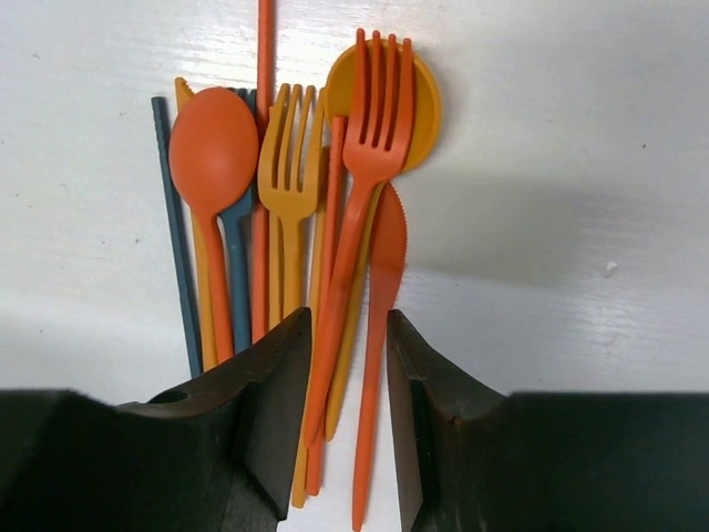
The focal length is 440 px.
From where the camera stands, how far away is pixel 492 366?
0.18 metres

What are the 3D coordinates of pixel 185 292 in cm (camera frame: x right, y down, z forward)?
(-8.1, 1.3, 19.6)

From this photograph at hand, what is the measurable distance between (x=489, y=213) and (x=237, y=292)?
0.355ft

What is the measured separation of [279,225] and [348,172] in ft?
0.12

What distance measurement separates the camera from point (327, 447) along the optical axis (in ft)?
0.71

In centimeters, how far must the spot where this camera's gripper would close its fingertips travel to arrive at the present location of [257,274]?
5.4

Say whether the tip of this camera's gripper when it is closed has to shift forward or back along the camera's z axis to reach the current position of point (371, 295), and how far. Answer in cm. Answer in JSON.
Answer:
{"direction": "forward", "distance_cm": 2.9}

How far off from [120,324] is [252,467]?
0.562 ft

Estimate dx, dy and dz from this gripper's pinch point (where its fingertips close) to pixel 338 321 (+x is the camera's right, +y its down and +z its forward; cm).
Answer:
(-0.5, 0.6, 3.4)

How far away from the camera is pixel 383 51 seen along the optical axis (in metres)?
0.14

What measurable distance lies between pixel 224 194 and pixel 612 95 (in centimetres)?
13.5

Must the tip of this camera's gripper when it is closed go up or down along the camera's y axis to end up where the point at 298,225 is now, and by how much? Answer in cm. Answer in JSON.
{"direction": "up", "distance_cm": 3.3}

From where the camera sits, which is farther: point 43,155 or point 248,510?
point 43,155

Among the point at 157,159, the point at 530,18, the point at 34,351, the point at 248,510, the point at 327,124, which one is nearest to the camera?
the point at 248,510

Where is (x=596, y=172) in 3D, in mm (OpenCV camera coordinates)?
(79, -31, 147)

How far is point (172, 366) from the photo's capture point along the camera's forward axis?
0.22m

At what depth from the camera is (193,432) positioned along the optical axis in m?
0.05

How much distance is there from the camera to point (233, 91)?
156 mm

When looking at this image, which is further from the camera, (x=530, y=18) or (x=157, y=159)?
(x=157, y=159)

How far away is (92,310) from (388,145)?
171 millimetres

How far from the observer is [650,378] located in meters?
0.17

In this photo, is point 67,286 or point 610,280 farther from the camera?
point 67,286

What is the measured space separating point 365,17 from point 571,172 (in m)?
0.09

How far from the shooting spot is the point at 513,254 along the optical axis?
6.41 inches

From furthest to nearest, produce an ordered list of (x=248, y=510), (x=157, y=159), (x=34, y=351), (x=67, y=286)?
(x=34, y=351)
(x=67, y=286)
(x=157, y=159)
(x=248, y=510)

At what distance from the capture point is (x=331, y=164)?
157mm

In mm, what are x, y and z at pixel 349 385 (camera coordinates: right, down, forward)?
(-7, 56, 200)
